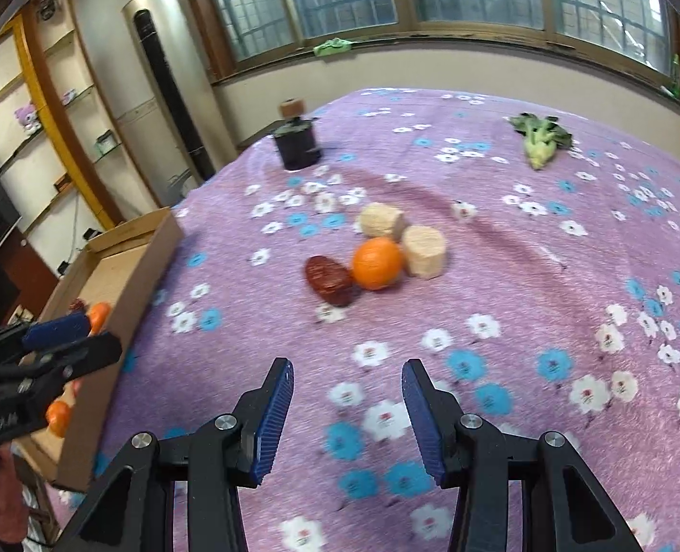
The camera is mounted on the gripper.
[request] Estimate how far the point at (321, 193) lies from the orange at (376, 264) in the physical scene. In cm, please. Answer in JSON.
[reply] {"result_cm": 13.9}
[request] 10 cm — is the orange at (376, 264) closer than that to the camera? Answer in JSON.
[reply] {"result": false}
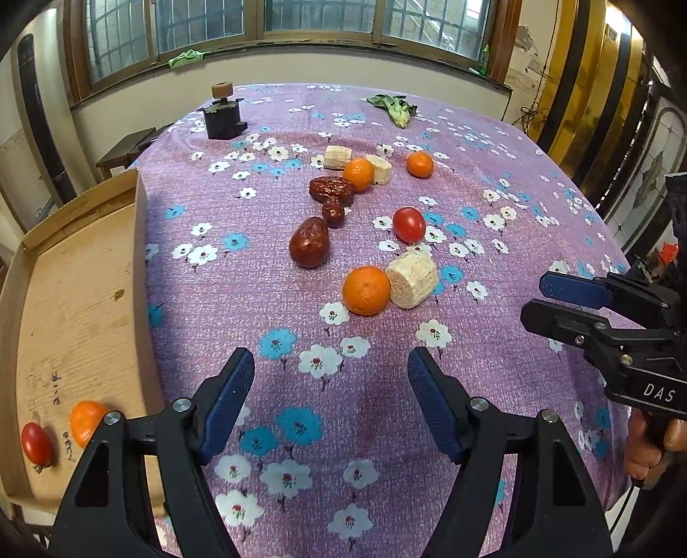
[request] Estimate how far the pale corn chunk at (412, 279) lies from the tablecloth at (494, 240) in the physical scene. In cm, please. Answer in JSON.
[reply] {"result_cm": 15.1}
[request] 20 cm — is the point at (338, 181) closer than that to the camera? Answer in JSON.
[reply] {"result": false}
